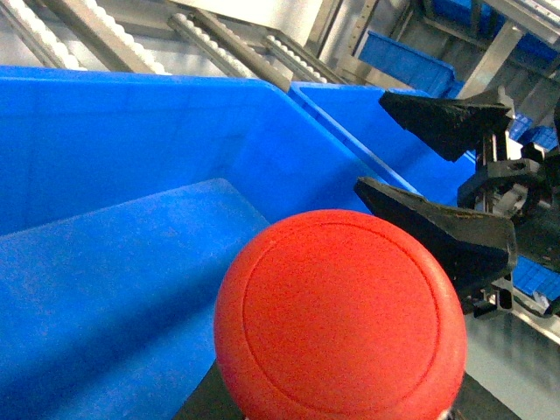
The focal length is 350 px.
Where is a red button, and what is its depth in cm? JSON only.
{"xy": [341, 316], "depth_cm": 5.9}
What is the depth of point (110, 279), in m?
0.337
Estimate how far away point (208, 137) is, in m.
0.428
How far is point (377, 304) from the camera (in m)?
0.060
